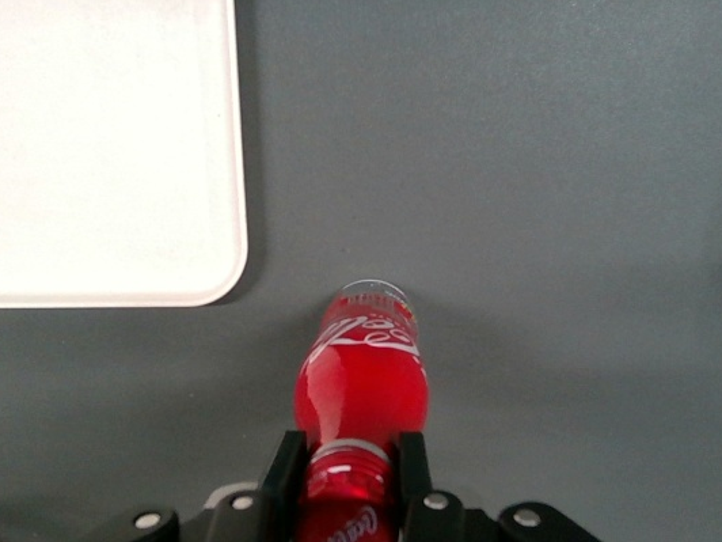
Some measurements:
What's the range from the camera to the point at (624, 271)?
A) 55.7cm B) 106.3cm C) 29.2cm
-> C
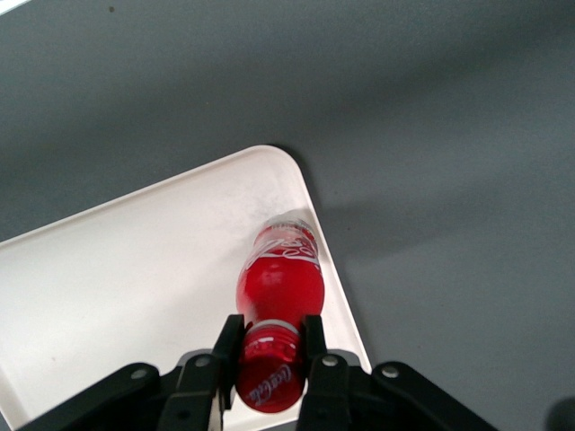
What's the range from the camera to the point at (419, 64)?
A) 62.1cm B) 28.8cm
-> B
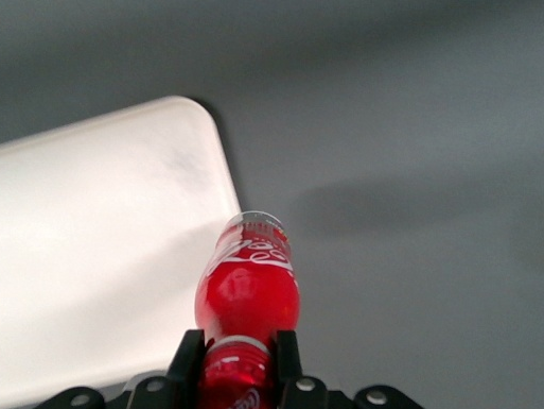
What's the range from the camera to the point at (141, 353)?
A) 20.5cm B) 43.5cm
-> B
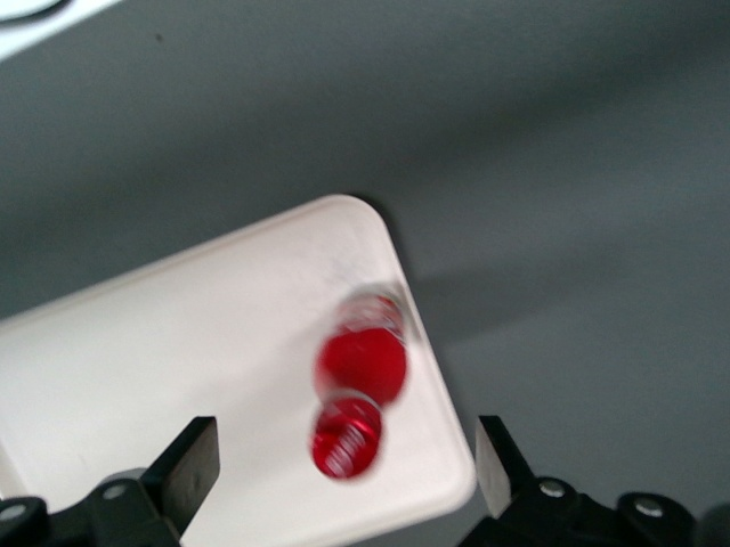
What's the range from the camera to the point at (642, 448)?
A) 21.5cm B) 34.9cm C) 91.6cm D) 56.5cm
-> B
